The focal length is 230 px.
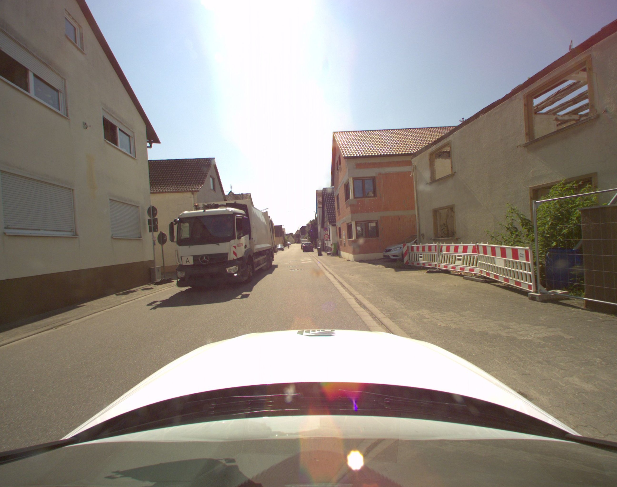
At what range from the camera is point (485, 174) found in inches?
306

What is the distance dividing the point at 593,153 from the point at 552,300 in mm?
3469

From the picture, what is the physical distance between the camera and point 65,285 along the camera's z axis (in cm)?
693

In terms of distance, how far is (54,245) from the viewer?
6.63 meters

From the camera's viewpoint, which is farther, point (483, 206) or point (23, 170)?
point (483, 206)

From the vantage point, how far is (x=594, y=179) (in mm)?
5099

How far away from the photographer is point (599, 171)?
16.5 feet

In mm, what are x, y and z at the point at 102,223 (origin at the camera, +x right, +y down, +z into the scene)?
(-7780, -673, 8561)

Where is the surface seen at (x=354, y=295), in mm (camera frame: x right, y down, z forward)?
(1182, 1487, 6504)

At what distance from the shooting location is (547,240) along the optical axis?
6040mm

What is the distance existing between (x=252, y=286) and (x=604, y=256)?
8.47m

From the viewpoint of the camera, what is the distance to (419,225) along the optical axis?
1159cm

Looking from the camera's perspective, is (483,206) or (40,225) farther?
(483,206)

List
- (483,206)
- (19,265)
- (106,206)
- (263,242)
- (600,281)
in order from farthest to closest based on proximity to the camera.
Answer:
(263,242), (106,206), (483,206), (19,265), (600,281)

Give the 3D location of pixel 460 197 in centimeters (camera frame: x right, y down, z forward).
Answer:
(567, -170, 885)

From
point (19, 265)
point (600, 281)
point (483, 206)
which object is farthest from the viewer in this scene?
point (483, 206)

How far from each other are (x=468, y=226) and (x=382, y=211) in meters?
7.47

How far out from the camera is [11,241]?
5571 mm

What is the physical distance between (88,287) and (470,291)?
38.3ft

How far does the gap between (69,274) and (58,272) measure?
0.36m

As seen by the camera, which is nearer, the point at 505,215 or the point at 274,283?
the point at 505,215

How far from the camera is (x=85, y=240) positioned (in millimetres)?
7739

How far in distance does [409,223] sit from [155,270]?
1532 centimetres
